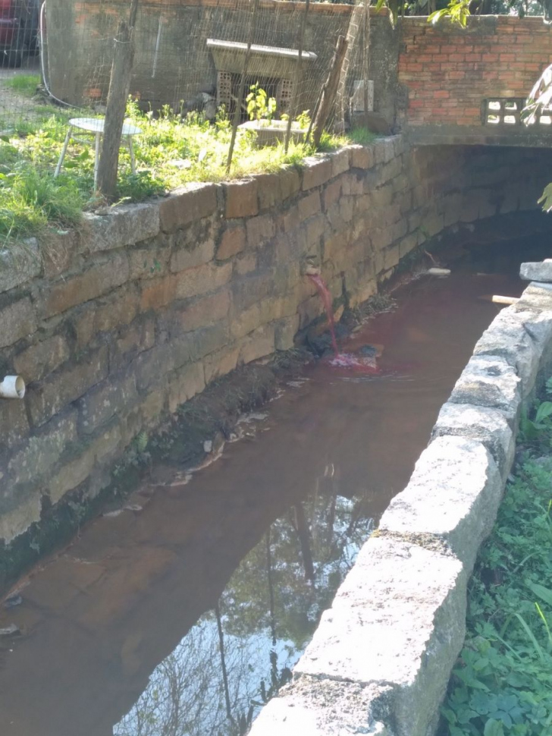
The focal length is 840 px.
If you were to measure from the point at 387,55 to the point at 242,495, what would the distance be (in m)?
5.60

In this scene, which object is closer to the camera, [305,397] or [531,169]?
[305,397]

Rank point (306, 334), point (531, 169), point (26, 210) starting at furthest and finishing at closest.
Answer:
1. point (531, 169)
2. point (306, 334)
3. point (26, 210)

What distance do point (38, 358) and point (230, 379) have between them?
2049 millimetres

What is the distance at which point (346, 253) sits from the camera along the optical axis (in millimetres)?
7727

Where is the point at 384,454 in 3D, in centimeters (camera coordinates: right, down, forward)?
(68, 55, 529)

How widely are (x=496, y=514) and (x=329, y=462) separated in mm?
2215

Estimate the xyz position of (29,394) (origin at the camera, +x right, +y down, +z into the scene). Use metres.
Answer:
(-1.14, 0.12, 3.89)

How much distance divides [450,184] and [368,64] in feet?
9.12

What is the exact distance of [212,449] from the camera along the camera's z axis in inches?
205

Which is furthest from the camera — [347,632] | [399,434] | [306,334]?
[306,334]

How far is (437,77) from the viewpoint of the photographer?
8719 mm

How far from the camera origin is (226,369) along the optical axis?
19.0 ft

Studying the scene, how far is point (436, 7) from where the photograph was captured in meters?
9.46

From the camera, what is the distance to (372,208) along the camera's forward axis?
8.32 m

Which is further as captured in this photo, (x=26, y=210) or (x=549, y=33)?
(x=549, y=33)

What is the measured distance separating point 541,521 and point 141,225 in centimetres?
264

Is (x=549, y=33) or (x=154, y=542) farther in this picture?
(x=549, y=33)

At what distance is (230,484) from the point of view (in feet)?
16.1

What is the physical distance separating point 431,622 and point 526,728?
387mm

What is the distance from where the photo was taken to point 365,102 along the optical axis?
8523 mm

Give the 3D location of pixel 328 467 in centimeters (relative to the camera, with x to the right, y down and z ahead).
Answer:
(33, 61, 521)

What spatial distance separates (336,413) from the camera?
5.93 meters
